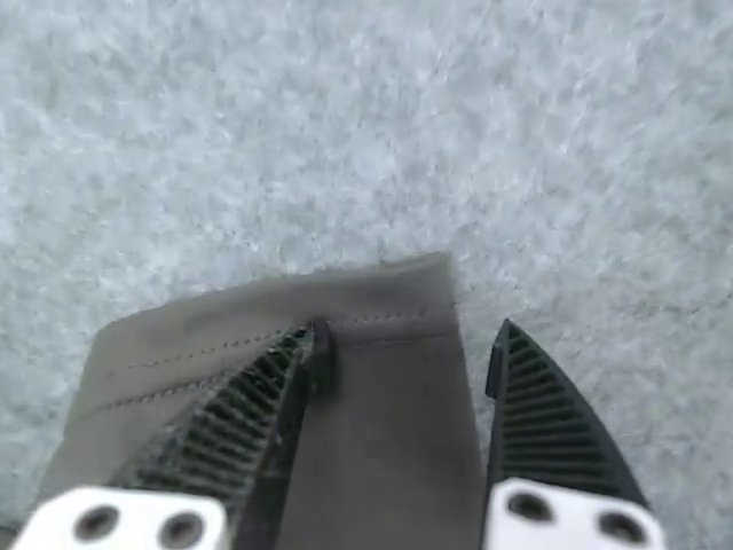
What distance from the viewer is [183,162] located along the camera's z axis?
11.6cm

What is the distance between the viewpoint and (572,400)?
99 millimetres

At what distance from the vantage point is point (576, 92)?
0.117 meters

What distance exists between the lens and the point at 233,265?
0.396 feet

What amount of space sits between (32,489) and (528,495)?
0.393ft

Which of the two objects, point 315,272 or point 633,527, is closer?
point 633,527

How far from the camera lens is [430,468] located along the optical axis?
5.01 inches

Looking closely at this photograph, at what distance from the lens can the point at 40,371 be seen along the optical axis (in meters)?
0.124

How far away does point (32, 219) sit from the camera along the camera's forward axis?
0.385 ft

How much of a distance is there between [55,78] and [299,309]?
7.3 cm

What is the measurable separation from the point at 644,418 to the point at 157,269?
0.124 m

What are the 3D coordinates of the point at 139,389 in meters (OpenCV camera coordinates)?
(-0.051, 0.028, 0.122)

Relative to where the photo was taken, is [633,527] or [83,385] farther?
[83,385]

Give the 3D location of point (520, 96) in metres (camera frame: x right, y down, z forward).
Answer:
(0.036, -0.038, 0.116)

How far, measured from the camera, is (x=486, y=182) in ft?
0.392

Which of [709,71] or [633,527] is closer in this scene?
[633,527]

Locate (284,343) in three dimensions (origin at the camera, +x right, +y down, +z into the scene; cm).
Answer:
(-1.7, 1.7, 11.7)

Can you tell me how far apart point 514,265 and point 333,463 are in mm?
65

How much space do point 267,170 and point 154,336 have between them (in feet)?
0.153

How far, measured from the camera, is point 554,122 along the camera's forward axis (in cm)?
11.8

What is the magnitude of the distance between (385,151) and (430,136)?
1.1 centimetres
